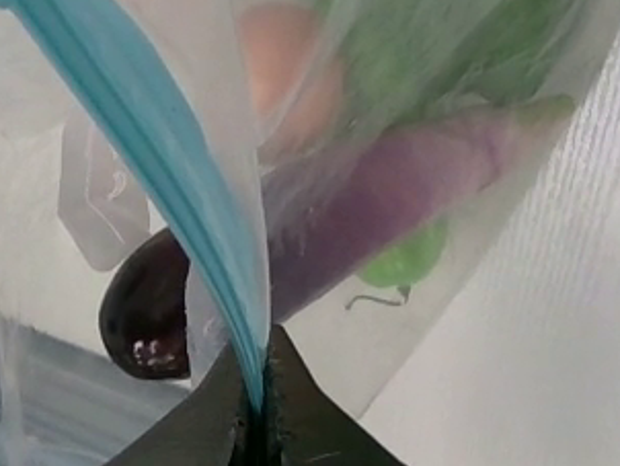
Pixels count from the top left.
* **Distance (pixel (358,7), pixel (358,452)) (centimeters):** 26.0
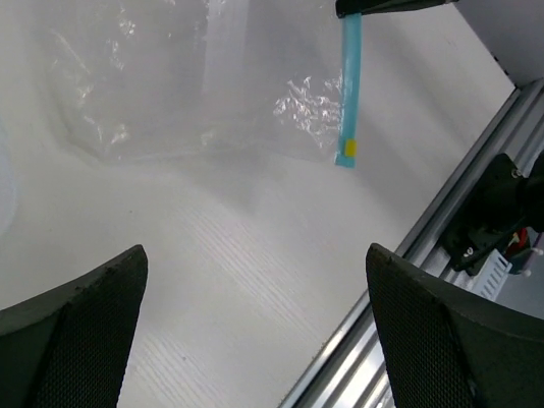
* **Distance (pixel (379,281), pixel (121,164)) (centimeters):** 29.4
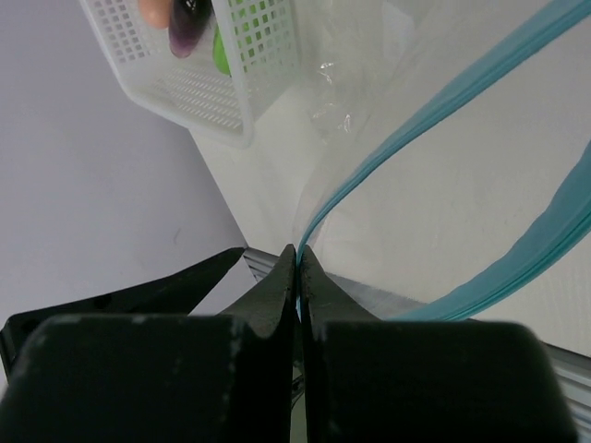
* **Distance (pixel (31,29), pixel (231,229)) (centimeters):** 49.2
